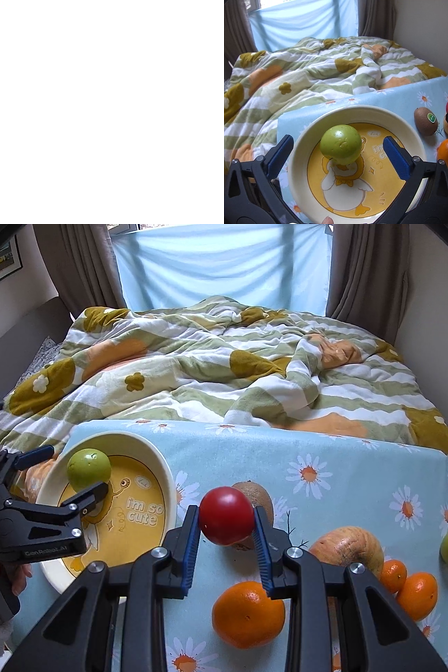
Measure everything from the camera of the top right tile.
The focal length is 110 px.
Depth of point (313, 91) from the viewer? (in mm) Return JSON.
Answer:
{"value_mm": 501}
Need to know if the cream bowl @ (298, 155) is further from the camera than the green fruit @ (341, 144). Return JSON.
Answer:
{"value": true}
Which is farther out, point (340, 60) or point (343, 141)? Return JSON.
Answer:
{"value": "point (340, 60)"}
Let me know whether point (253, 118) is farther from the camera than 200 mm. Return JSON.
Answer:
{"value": true}
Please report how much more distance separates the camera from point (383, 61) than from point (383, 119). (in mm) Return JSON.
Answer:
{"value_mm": 483}
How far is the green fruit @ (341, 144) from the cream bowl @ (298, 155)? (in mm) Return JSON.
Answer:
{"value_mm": 68}
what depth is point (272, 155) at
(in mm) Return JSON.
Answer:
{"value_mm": 72}
